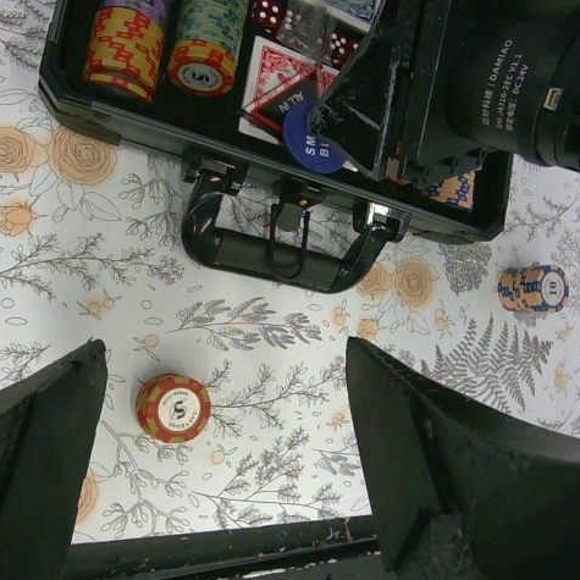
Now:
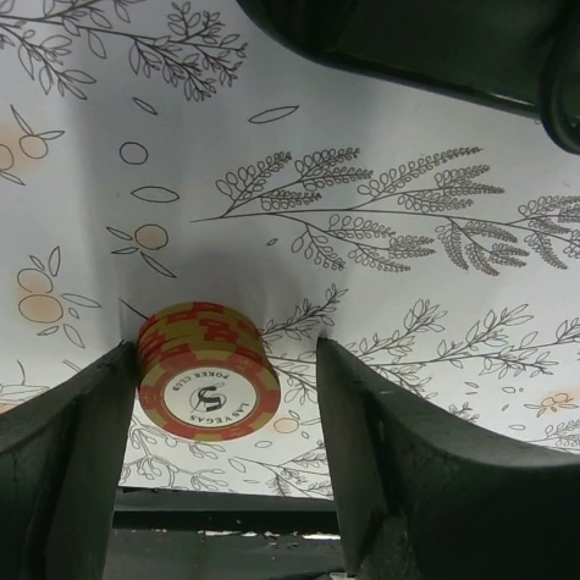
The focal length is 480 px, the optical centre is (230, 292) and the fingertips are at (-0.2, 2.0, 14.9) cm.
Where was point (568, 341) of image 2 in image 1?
[327, 380]
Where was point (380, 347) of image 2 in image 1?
[252, 393]
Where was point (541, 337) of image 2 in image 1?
[315, 379]
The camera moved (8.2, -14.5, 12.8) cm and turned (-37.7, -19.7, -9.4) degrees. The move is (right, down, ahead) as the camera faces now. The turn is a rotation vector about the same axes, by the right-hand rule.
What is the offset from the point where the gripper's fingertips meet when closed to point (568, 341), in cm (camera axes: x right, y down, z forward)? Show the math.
In image 1: (327, 380)
Lens distortion: small
Without the rotation = (327, 380) rotated by (37.7, 19.7, 9.4) degrees = (557, 67)
Shift in y = 67 - 341 = -274 px
Pixels from centre = 67 - 292 = -225 px
Depth = (focal length * move down - pixels from centre * move ahead) / shift = (480 * (-14.5) - (-225) * 12.8) / (-274) = (-6960 - (-2880)) / (-274) = -4080 / (-274) = 14.9 cm
Right of the camera = (x - centre x) * depth / focal length = (568 - 230) * 14.9 / 480 = 10.5 cm
Down from the camera = (y - centre y) * depth / focal length = (341 - 292) * 14.9 / 480 = 1.5 cm
Offset = (right, down, depth) - fingertips = (10.5, 1.5, 14.9) - (-0.2, 2.0, 14.9) = (10.7, -0.5, 0.0) cm
Would the fingertips close on that exact spot? no
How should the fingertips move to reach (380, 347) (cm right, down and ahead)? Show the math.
In image 1: (252, 393)
Lens distortion: small
Without the rotation = (252, 393) rotated by (37.7, 19.7, 9.4) degrees = (453, 72)
Shift in y = 72 - 347 = -275 px
Pixels from centre = 72 - 292 = -220 px
Depth = (focal length * move down - pixels from centre * move ahead) / shift = (480 * (-14.5) - (-220) * 12.8) / (-275) = (-6960 - (-2816)) / (-275) = -4144 / (-275) = 15.1 cm
Right of the camera = (x - centre x) * depth / focal length = (380 - 230) * 15.1 / 480 = 4.7 cm
Down from the camera = (y - centre y) * depth / focal length = (347 - 292) * 15.1 / 480 = 1.7 cm
Offset = (right, down, depth) - fingertips = (4.7, 1.7, 15.1) - (-0.2, 2.0, 14.9) = (4.9, -0.3, 0.2) cm
Would the fingertips close on that exact spot? maybe
